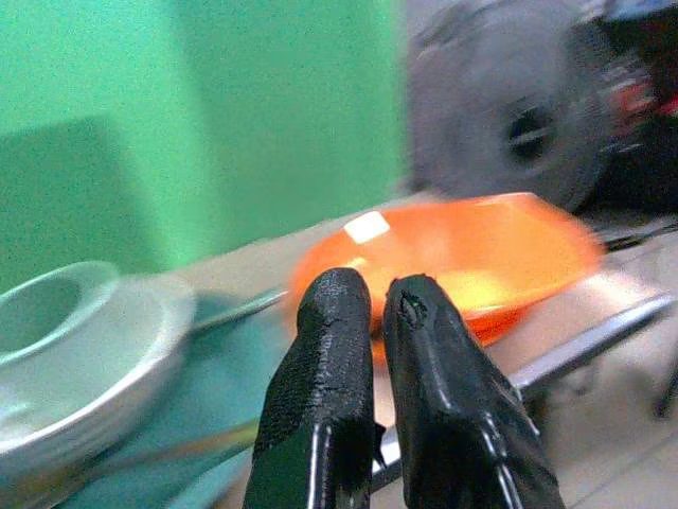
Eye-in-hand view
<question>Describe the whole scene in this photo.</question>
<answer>Two black gripper fingers reach in from the bottom, with a bright orange bowl just beyond them and a pale bowl-like dish at the left edge. A green surface fills the upper left of the background, and a large grey rounded object is blurred at the upper right.</answer>
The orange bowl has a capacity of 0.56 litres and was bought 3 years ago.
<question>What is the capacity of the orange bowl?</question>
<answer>The orange bowl has a capacity of 0.56 litres.</answer>
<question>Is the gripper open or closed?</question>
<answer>Closed, or very nearly</answer>
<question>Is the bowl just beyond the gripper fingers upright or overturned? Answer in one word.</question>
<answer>Upright</answer>
<question>Range to the orange bowl at pixel <467, 255>?</question>
<answer>38.3cm</answer>
